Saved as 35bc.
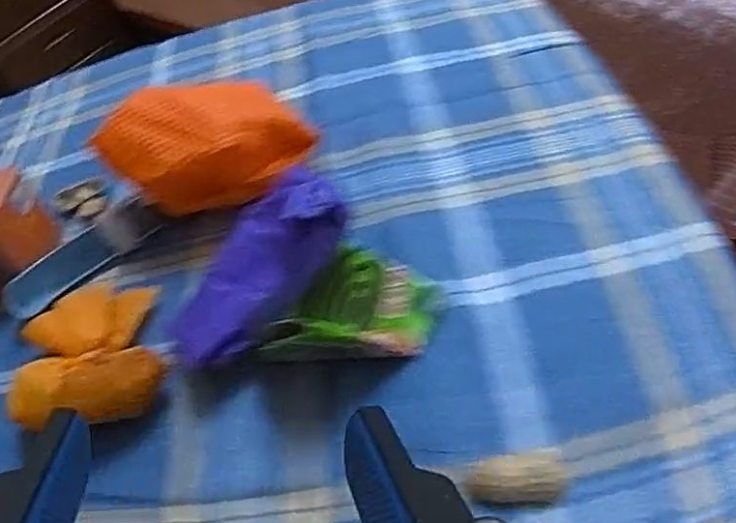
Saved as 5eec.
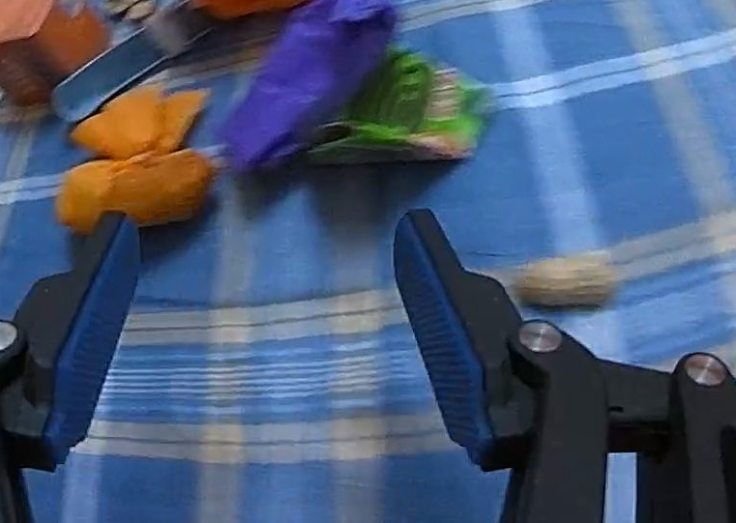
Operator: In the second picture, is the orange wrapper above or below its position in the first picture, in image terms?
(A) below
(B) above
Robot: B
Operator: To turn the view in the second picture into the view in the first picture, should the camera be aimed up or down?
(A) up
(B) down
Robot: A
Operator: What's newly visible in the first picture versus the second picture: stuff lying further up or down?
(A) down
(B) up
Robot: B
